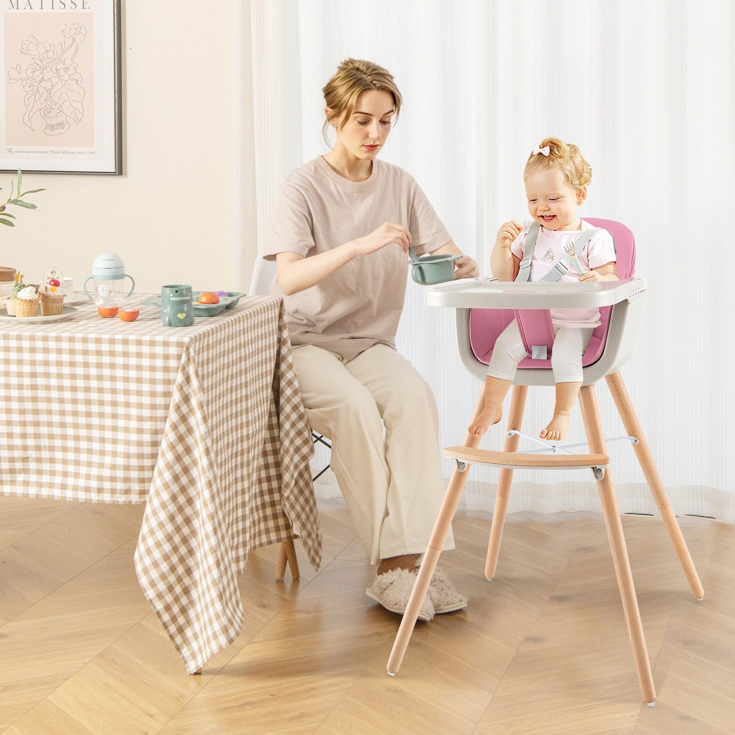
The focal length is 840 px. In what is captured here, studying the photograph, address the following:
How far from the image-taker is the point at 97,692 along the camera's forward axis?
1688 millimetres

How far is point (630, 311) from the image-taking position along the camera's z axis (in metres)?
1.67

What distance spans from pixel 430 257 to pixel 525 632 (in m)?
0.89

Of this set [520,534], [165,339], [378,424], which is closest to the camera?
[165,339]

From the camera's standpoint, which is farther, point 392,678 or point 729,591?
point 729,591

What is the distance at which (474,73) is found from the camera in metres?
2.65

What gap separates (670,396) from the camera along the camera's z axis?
2678mm

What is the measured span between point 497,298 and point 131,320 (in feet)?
2.61

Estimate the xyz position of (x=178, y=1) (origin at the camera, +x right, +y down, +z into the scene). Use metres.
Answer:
(-0.66, -1.28, 2.92)

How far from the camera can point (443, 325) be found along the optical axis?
2.79m

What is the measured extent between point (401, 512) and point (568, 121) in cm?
137

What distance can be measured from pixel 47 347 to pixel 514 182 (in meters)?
1.57

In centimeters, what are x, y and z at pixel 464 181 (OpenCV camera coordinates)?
(31, -60, 271)

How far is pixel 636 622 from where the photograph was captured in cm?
161

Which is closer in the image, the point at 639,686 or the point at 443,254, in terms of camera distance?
the point at 639,686

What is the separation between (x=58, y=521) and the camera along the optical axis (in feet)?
8.61

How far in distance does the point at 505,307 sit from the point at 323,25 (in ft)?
5.38

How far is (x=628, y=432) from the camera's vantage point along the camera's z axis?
6.39 feet

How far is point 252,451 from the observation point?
1941mm

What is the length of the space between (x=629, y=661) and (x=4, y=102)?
2.77m

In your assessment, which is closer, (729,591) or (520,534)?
(729,591)

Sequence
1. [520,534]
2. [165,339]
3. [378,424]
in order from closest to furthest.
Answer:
[165,339], [378,424], [520,534]

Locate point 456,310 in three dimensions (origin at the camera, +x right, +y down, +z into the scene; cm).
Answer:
(20, -13, 188)
